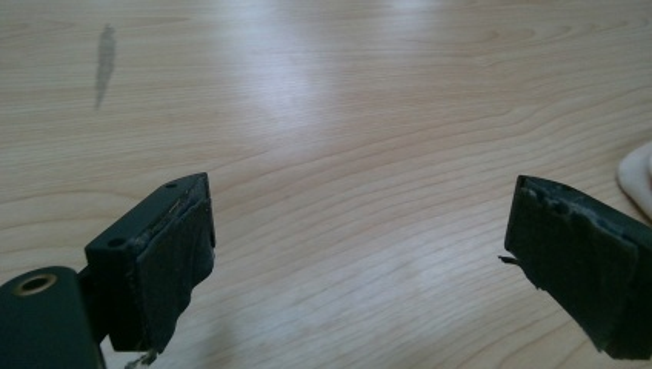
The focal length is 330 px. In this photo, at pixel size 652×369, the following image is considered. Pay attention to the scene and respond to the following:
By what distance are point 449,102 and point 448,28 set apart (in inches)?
4.31

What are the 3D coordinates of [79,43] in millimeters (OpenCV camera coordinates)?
(-153, -87, 205)

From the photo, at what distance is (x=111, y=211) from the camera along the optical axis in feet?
0.447

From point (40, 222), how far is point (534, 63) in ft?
1.069

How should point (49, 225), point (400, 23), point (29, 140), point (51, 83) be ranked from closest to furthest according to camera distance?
point (49, 225) < point (29, 140) < point (51, 83) < point (400, 23)

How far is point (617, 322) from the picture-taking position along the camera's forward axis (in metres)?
0.063

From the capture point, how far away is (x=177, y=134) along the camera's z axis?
16.7 cm

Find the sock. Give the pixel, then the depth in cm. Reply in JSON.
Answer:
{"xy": [635, 179], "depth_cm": 18.6}

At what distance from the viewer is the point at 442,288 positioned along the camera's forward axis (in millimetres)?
132

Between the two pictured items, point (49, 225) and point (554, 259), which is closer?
point (554, 259)

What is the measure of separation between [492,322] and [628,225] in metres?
0.075

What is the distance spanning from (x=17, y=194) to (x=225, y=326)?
0.104m

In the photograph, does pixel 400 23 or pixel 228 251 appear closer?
pixel 228 251

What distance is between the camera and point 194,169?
6.08 inches

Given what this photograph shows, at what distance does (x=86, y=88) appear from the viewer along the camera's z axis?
7.12 inches

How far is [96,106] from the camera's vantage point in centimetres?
17.3

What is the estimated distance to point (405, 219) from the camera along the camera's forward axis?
0.495ft

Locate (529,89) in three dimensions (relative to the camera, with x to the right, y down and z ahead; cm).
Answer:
(14.5, -6.7, 23.6)
